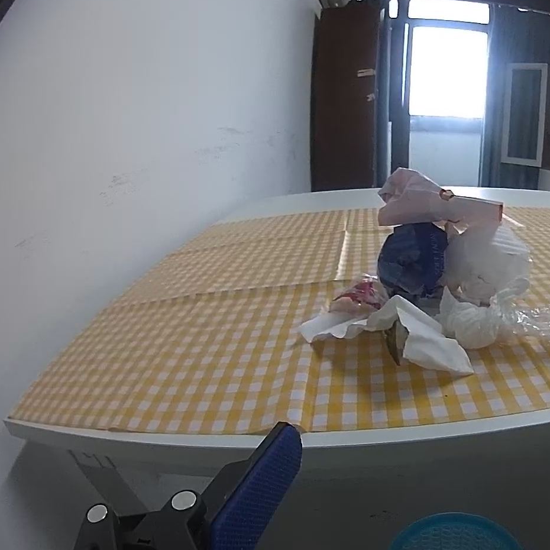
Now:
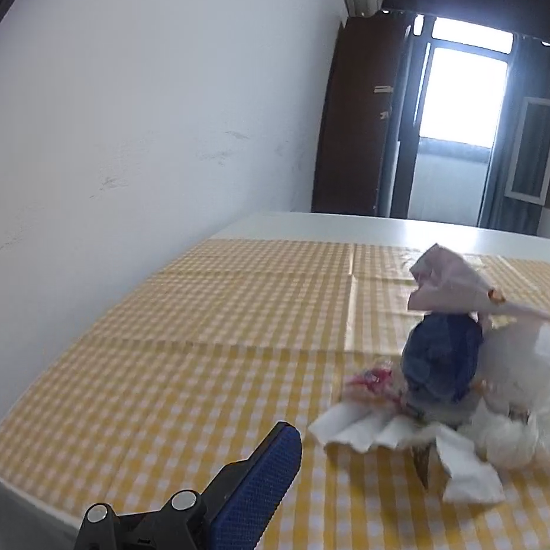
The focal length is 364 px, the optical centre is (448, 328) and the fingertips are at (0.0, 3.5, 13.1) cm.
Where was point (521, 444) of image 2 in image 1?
[485, 322]
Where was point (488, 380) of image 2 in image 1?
[457, 278]
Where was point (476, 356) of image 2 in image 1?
[442, 257]
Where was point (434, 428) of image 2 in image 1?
[395, 300]
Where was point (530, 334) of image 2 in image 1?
[488, 231]
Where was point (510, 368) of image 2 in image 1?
[472, 261]
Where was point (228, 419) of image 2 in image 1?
[231, 338]
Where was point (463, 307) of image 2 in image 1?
[422, 211]
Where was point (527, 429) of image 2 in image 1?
[490, 310]
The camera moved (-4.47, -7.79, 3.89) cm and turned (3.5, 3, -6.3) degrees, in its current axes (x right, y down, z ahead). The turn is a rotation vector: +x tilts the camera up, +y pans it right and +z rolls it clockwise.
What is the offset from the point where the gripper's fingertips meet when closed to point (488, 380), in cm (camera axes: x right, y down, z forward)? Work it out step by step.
Same point in image 1: (457, 278)
Lens distortion: small
Without the rotation = (457, 278) rotated by (-3.5, -3, 6.3) degrees = (442, 301)
Parallax in y = 301 - 380 = -79 px
Pixels from centre = 301 - 328 = -27 px
Depth = (focal length × move down - pixels from centre × move ahead) / parallax = (364 × (-7.79) - (-27) × 3.89) / (-79) = (-2835.56 - (-105.03)) / (-79) = -2730.53 / (-79) = 34.6 cm
Right of the camera = (x - centre x) × depth / focal length = (488 - 448) × 34.6 / 364 = 3.8 cm
Down from the camera = (y - centre y) × depth / focal length = (380 - 328) × 34.6 / 364 = 4.9 cm
Offset = (right, down, depth) - fingertips = (3.8, 4.9, 34.6) - (0.0, 3.5, 13.1) = (3.8, 1.4, 21.5) cm
Would closing now pinch that exact spot? no
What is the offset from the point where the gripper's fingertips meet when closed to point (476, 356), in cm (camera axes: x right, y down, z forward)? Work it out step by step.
Same point in image 1: (442, 257)
Lens distortion: small
Without the rotation = (442, 257) rotated by (-3.5, -3, 6.3) degrees = (430, 278)
Parallax in y = 278 - 356 = -78 px
Pixels from centre = 278 - 328 = -50 px
Depth = (focal length × move down - pixels from centre × move ahead) / parallax = (364 × (-7.79) - (-50) × 3.89) / (-78) = (-2835.56 - (-194.5)) / (-78) = -2641.06 / (-78) = 33.9 cm
Right of the camera = (x - centre x) × depth / focal length = (476 - 448) × 33.9 / 364 = 2.6 cm
Down from the camera = (y - centre y) × depth / focal length = (356 - 328) × 33.9 / 364 = 2.6 cm
Offset = (right, down, depth) - fingertips = (2.6, 2.6, 33.9) - (0.0, 3.5, 13.1) = (2.6, -0.9, 20.8) cm
Would closing now pinch that exact spot? no
